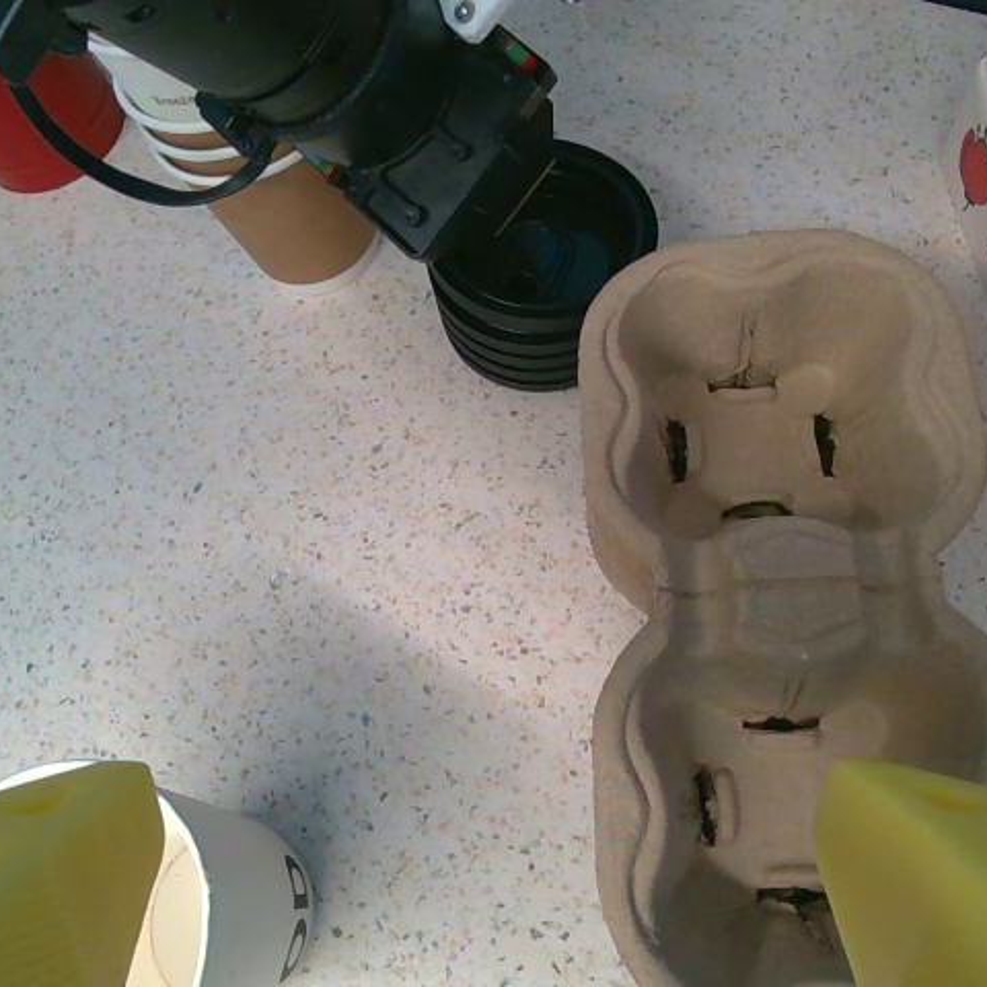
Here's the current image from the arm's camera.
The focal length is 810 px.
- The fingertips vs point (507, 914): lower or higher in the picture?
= higher
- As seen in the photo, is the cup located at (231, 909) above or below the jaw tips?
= below
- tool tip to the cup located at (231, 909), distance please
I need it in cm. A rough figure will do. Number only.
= 15
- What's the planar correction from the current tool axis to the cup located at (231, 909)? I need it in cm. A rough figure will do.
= left: 6; down: 11
